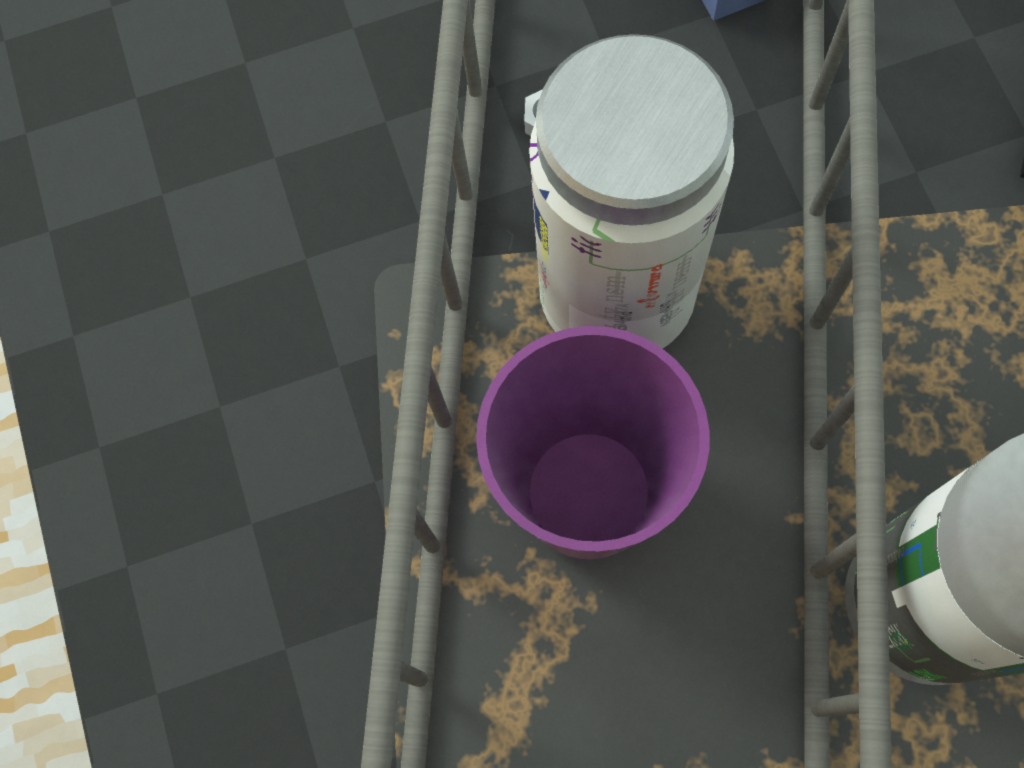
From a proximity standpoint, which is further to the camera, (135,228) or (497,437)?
(135,228)

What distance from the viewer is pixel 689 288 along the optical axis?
403mm

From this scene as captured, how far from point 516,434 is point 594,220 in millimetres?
91

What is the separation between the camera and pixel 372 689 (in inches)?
13.13

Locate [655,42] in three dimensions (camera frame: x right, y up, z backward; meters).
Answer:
(0.043, 0.102, -0.340)

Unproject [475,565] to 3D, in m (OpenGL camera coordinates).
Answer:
(-0.014, -0.069, -0.433)

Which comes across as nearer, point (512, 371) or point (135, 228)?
point (512, 371)

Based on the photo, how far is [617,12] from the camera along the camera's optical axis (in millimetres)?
506

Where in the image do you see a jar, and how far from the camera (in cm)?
[628,184], 32.6 cm

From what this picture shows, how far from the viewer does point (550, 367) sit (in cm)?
38.2

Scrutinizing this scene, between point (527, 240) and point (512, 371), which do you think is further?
point (527, 240)

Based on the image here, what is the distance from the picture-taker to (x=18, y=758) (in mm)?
1093

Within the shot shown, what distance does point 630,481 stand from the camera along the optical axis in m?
0.436

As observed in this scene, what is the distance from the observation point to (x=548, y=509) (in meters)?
0.434

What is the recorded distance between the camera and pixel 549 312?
0.442 meters

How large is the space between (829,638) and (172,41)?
377mm

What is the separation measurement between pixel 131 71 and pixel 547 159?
0.264 m

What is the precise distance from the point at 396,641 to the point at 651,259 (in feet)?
0.459
